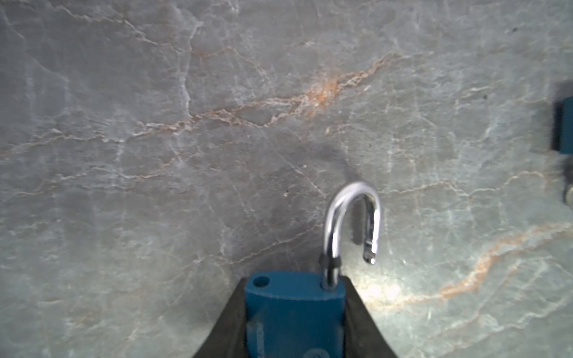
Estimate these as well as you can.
the spot at pixel (219, 218) observed depth ... 0.097 metres
camera range to the blue padlock seen at (294, 309) ... 0.070 metres
the spot at pixel (461, 116) z distance from camera ... 0.095 metres
distance between the spot at pixel (461, 116) and the spot at pixel (500, 202) ... 0.044 metres
the spot at pixel (111, 145) depth (from camera) ... 0.093 metres
straight-line distance the blue padlock seen at (294, 309) to the spot at pixel (111, 145) ... 0.104 metres
